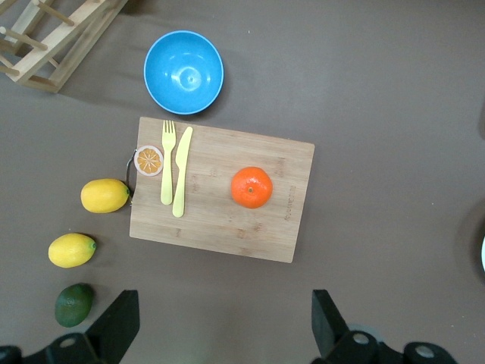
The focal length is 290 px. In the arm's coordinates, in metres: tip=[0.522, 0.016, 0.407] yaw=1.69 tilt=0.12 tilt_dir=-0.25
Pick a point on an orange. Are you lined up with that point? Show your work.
Orange: at (251, 186)
Spot straight below the gripper: (247, 181)
Error right in the image ≈ 0.008 m
Error up in the image ≈ -0.008 m
Image right, in the arm's axes = (cos(yaw), sin(yaw)) = (cos(1.69), sin(1.69)) = (-0.119, 0.993)
Image up, in the arm's axes = (-sin(yaw), cos(yaw)) = (-0.993, -0.119)
Move = error right × image right + error up × image up = 0.008 × (-0.119, 0.993) + (-0.008) × (-0.993, -0.119) = (0.007, 0.009) m
New position = tip + move = (0.522, 0.016) + (0.007, 0.009) = (0.529, 0.025) m
Distance to move = √(0.007² + 0.009²) = 0.011 m
Lined up (within 0.02 m)? 0.011 < 0.02, so yes
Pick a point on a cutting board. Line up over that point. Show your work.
Cutting board: at (214, 224)
Spot straight below the gripper: (247, 181)
Error right in the image ≈ -0.068 m
Error up in the image ≈ -0.094 m
Image right, in the arm's axes = (cos(yaw), sin(yaw)) = (cos(1.69), sin(1.69)) = (-0.119, 0.993)
Image up, in the arm's axes = (-sin(yaw), cos(yaw)) = (-0.993, -0.119)
Move = error right × image right + error up × image up = -0.068 × (-0.119, 0.993) + (-0.094) × (-0.993, -0.119) = (0.101, -0.056) m
New position = tip + move = (0.522, 0.016) + (0.101, -0.056) = (0.623, -0.040) m
Distance to move = √(0.101² + (-0.056)²) = 0.115 m
Lined up before moving (within 0.02 m)? 0.115 ≥ 0.02, so no
